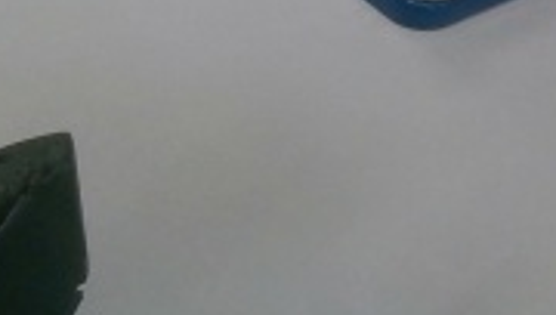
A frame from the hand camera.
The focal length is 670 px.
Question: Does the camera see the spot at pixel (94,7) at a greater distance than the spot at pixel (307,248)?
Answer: yep

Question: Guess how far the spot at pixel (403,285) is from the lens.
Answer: 17.0 cm

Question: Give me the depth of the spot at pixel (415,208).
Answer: 18.7 cm

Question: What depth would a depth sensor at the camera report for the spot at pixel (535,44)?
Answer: 23.7 cm

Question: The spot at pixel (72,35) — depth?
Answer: 25.0 cm

